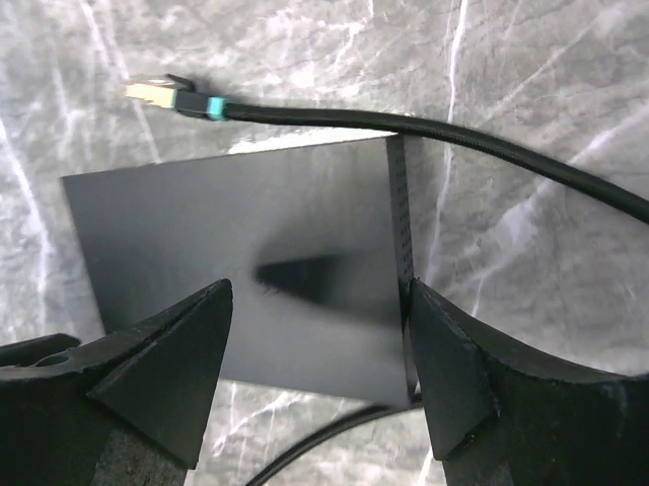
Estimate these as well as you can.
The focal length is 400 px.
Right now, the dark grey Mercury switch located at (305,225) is 2.6cm from the gripper tips.
